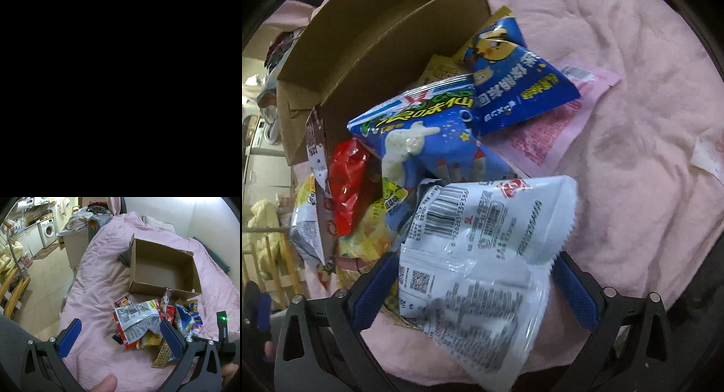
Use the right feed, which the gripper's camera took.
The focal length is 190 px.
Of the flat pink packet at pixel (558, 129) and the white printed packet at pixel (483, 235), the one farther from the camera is the flat pink packet.
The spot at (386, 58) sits four inches from the camera.
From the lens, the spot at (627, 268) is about three inches away.
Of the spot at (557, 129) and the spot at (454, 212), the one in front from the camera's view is the spot at (454, 212).
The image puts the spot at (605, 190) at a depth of four inches.
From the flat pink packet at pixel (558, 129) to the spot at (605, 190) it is two inches.
